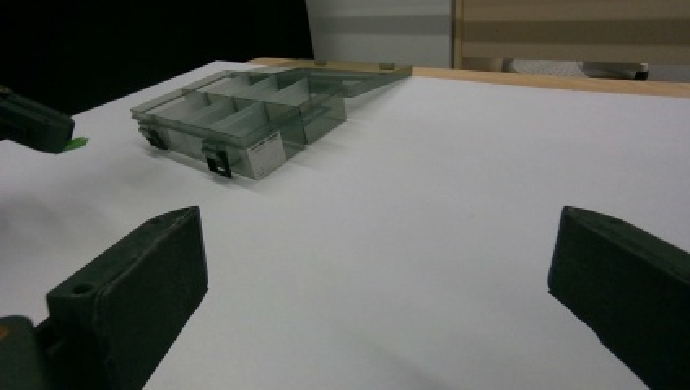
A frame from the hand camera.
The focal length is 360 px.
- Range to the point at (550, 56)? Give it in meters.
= 1.233
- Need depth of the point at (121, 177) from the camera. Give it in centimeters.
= 33.7
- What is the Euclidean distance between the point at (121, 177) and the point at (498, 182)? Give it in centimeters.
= 33.3
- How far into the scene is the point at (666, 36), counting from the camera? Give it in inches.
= 40.7
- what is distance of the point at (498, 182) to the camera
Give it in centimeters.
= 24.2
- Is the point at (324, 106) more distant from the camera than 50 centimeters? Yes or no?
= No.
